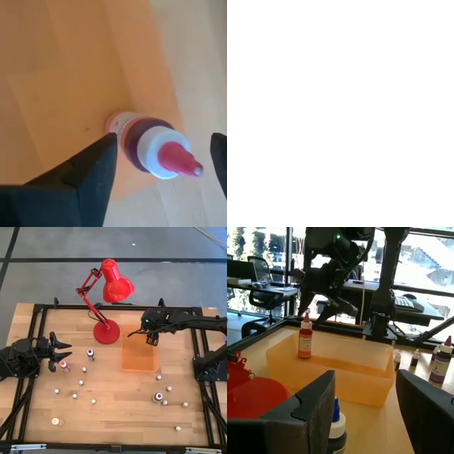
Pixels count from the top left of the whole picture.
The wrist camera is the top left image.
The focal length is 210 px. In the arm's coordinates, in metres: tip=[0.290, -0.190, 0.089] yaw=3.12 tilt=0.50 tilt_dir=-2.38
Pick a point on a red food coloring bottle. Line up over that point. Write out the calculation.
Red food coloring bottle: pixel (151, 148)
Where the gripper would land: (156, 144)
Gap right in the picture ≈ -0.002 m
Gap up in the picture ≈ -0.002 m
Picture right, in the arm's axes = (cos(yaw), sin(yaw)) = (cos(3.12), sin(3.12)) = (-1.000, 0.022)
Picture up, in the arm's axes = (-sin(yaw), cos(yaw)) = (-0.022, -1.000)
Move = gap right × picture right + gap up × picture up = -0.002 × (-1.000, 0.022) + (-0.002) × (-0.022, -1.000) = (0.002, 0.002) m
Target = tip + move = (0.290, -0.190) + (0.002, 0.002) = (0.292, -0.188) m
Distance to move = √(0.002² + 0.002²) = 0.003 m
Lined up already (within 0.02 m)? 0.003 < 0.02, so yes
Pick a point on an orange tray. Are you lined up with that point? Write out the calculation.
Orange tray: pixel (12, 59)
Where the gripper would land: (156, 144)
Gap right in the picture ≈ -0.084 m
Gap up in the picture ≈ 0.059 m
Picture right, in the arm's axes = (cos(yaw), sin(yaw)) = (cos(3.12), sin(3.12)) = (-1.000, 0.022)
Picture up, in the arm's axes = (-sin(yaw), cos(yaw)) = (-0.022, -1.000)
Move = gap right × picture right + gap up × picture up = -0.084 × (-1.000, 0.022) + 0.059 × (-0.022, -1.000) = (0.083, -0.061) m
Target = tip + move = (0.290, -0.190) + (0.083, -0.061) = (0.373, -0.251) m
Distance to move = √(0.083² + (-0.061)²) = 0.103 m
Lined up (within 0.02 m)? 0.103 ≥ 0.02, so no
